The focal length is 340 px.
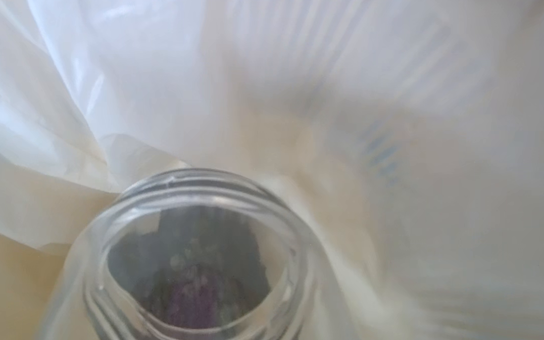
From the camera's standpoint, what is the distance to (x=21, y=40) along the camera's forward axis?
0.309 feet

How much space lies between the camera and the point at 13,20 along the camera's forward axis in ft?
0.297

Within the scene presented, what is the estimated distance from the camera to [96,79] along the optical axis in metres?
0.113

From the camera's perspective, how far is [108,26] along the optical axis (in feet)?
0.334

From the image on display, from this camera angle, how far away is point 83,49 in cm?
10.5

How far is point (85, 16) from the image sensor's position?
0.320 feet
